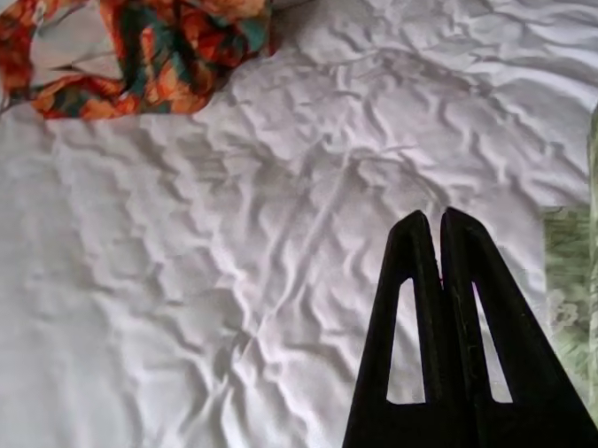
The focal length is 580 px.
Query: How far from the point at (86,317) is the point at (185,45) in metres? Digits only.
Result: 0.383
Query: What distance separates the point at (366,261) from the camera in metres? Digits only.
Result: 0.585
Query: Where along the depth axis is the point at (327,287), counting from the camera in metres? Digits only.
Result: 0.579
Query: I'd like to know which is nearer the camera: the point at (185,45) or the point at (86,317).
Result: point at (86,317)
